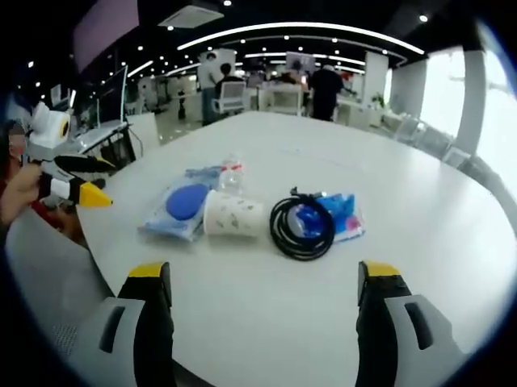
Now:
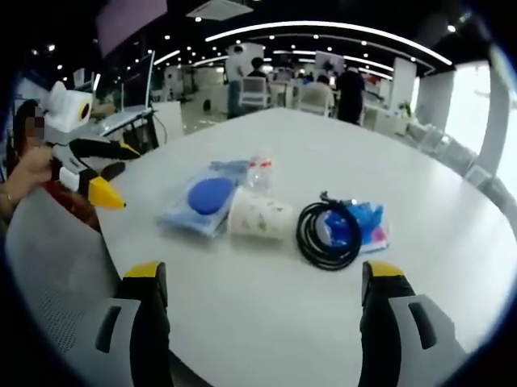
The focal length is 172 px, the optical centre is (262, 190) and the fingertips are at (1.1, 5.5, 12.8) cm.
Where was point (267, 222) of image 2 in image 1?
[239, 220]
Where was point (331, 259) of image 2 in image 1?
[306, 250]
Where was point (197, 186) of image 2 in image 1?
[174, 194]
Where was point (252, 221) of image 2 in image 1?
[225, 220]
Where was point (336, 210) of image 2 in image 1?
[307, 203]
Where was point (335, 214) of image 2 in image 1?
[307, 208]
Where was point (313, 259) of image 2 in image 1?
[288, 251]
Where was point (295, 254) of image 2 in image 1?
[270, 248]
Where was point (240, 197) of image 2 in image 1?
[212, 198]
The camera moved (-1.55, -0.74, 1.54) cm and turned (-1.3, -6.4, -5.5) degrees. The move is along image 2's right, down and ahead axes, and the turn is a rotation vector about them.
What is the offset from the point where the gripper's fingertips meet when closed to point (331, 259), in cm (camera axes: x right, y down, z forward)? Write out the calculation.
In image 1: (306, 250)
Lens distortion: too large to triangulate
Estimated depth ~ 21.0 cm
Right of the camera ~ 9.6 cm
Down from the camera ~ 9.6 cm
Offset = (right, down, depth) - fingertips = (9.6, 9.6, 21.0) - (1.1, 5.5, 12.8) = (8.5, 4.1, 8.2) cm
Is that point where the fingertips would close? no
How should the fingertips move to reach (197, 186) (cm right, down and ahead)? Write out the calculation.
In image 1: (174, 194)
Lens distortion: small
Without the rotation = (174, 194) rotated by (1.3, 6.4, 5.5) degrees = (197, 183)
Parallax in y = 183 - 186 = -3 px, too small to triangulate
Estimated depth ~ 32.4 cm
Right of the camera ~ -12.9 cm
Down from the camera ~ -0.7 cm
Offset = (right, down, depth) - fingertips = (-12.9, -0.7, 32.4) - (1.1, 5.5, 12.8) = (-14.0, -6.2, 19.6) cm
Is that point where the fingertips would close? no
